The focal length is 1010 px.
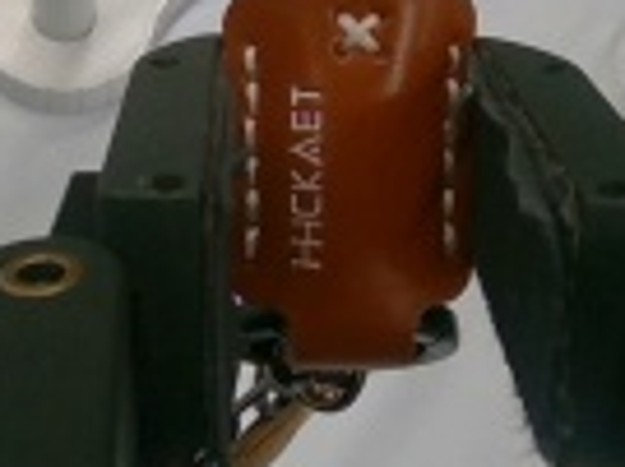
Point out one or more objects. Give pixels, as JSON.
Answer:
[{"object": "orange-brown leather tag", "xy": [349, 178]}]

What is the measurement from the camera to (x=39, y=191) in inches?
12.10

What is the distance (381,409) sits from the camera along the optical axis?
1.015 feet

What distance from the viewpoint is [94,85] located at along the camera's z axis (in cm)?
31.0

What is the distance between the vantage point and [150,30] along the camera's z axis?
32.0cm

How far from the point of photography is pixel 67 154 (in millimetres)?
313

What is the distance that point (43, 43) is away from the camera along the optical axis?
0.311 meters
